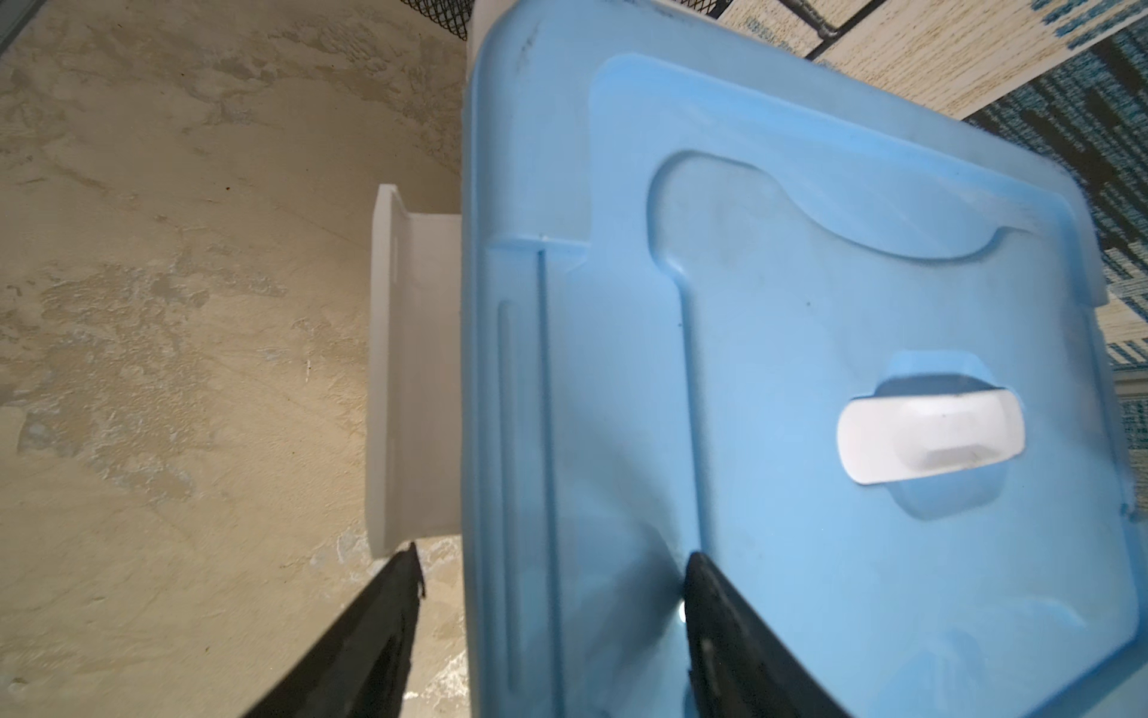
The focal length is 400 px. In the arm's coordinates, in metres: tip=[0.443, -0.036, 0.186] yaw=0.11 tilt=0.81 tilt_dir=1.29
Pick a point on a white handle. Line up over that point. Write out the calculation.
White handle: at (903, 437)
Going straight down, the gripper lands at: (547, 579)
Gap right in the picture ≈ 0.118 m
Gap up in the picture ≈ 0.032 m
Picture right, in the arm's axes = (cos(yaw), sin(yaw)) = (cos(0.11), sin(0.11)) = (0.994, 0.110)
Picture up, in the arm's axes = (-sin(yaw), cos(yaw)) = (-0.110, 0.994)
Move = gap right × picture right + gap up × picture up = 0.118 × (0.994, 0.110) + 0.032 × (-0.110, 0.994) = (0.114, 0.045) m
New position = tip + move = (0.443, -0.036) + (0.114, 0.045) = (0.557, 0.009) m
Length of the move = √(0.114² + 0.045²) = 0.123 m
Lined up before the move (within 0.02 m)? 0.123 ≥ 0.02, so no
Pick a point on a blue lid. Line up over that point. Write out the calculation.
Blue lid: at (751, 248)
Going straight down, the gripper lands at: (547, 579)
Gap right in the picture ≈ 0.057 m
Gap up in the picture ≈ 0.082 m
Picture right, in the arm's axes = (cos(yaw), sin(yaw)) = (cos(0.11), sin(0.11)) = (0.994, 0.110)
Picture up, in the arm's axes = (-sin(yaw), cos(yaw)) = (-0.110, 0.994)
Move = gap right × picture right + gap up × picture up = 0.057 × (0.994, 0.110) + 0.082 × (-0.110, 0.994) = (0.048, 0.088) m
New position = tip + move = (0.443, -0.036) + (0.048, 0.088) = (0.491, 0.052) m
Length of the move = √(0.048² + 0.088²) = 0.100 m
Lined up before the move (within 0.02 m)? 0.100 ≥ 0.02, so no
